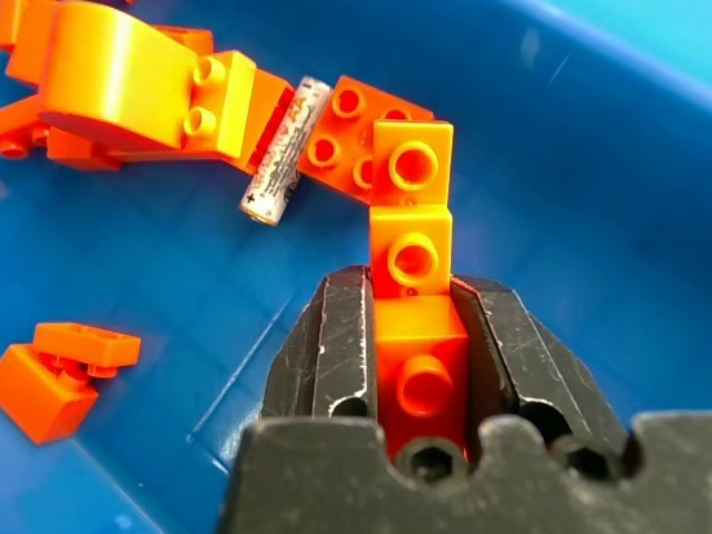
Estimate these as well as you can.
Depth-wise, which is further back, the spot at (x=530, y=10) or the long orange plastic brick at (x=411, y=257)?

My answer is the spot at (x=530, y=10).

How much more depth does the spot at (x=107, y=516) have than the spot at (x=51, y=65)?

0.025 metres behind.

What's the 3D distance the long orange plastic brick at (x=411, y=257) to the spot at (x=51, y=65)?

About 0.111 metres.

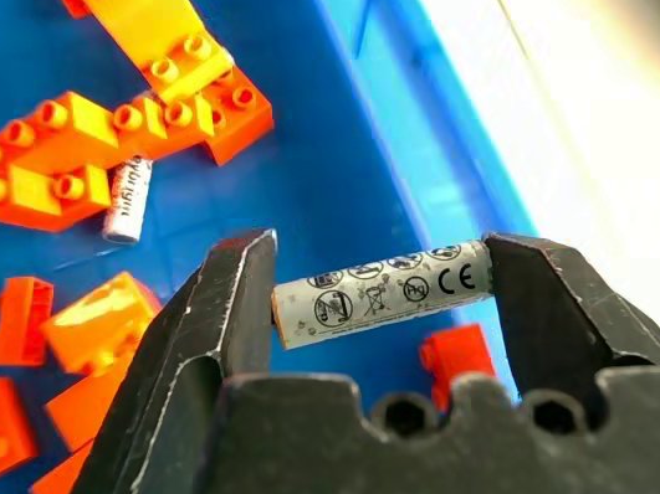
Depth-wise, which is further back, the spot at (x=551, y=9) or the battery at (x=382, y=293)?

My answer is the spot at (x=551, y=9).

How much more depth does the spot at (x=530, y=122) have than the spot at (x=655, y=402)?

0.156 metres behind.

What's the 3D distance the battery at (x=382, y=293) to the spot at (x=530, y=122)?

About 0.147 metres.

